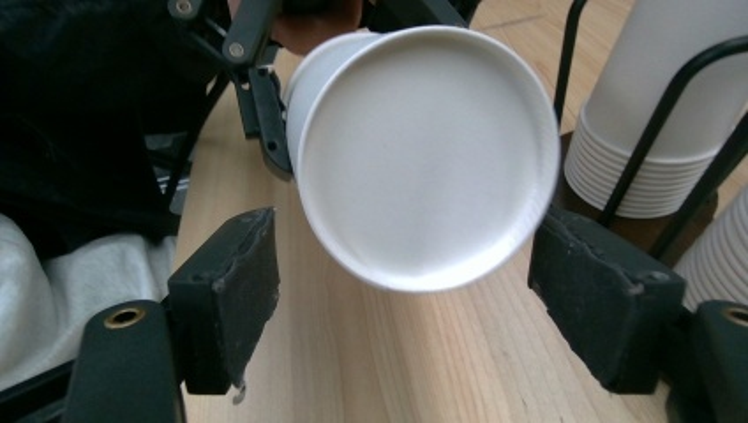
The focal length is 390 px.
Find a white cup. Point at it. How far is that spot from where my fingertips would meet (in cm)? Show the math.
Where the fingertips would meet: at (403, 233), depth ≈ 11.2 cm
White cup: at (422, 129), depth ≈ 10.0 cm
Forward = object depth - fingertip depth = 10.0 - 11.2 = -1.2 cm
Right of the fingertips ≈ 0.4 cm
Down from the fingertips ≈ -2.8 cm
Total distance = √(forward² + right² + down²) = √((-1.2)² + 0.4² + (-2.8)²) = 3.1 cm
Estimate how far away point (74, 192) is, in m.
0.29
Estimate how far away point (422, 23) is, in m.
0.16
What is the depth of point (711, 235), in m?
0.17
